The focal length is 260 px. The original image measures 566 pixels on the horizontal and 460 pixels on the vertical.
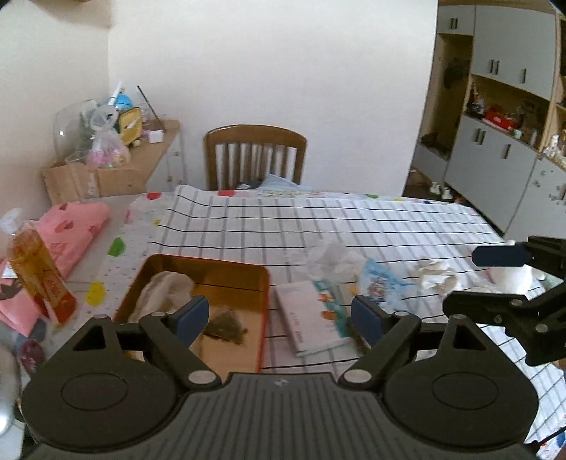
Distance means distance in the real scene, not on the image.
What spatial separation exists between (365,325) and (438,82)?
343.2 centimetres

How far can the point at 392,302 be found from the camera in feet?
1.199

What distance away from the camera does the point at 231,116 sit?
111.3cm

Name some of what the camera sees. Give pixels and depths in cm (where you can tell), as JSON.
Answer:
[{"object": "wooden chair", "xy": [256, 156], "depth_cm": 119.2}, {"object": "cream cloth", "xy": [163, 290], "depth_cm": 32.2}, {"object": "folded pink cloth", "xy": [71, 230], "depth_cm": 44.0}, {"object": "blue packet", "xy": [379, 283], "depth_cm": 37.5}, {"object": "amber bottle", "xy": [35, 272]}, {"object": "booklet", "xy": [311, 315], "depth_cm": 34.5}]

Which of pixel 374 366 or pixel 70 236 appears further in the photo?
pixel 70 236

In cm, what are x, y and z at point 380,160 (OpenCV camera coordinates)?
(55.4, -41.8, 136.8)

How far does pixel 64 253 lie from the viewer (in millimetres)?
384

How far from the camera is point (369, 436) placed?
0.039 m

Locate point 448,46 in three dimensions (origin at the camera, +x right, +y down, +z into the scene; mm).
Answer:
(1970, -2224, 2045)

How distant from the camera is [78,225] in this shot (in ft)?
1.484

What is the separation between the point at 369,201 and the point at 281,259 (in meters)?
0.330

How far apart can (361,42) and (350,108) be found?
0.354 meters

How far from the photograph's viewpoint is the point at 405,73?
42.27 inches

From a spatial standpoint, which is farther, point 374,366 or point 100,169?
point 100,169

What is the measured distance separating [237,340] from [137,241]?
11.54 inches

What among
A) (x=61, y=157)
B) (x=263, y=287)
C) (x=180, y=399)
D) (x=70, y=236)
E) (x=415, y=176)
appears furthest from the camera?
(x=415, y=176)

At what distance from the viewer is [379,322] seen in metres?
0.105

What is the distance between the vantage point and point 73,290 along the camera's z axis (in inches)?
13.65
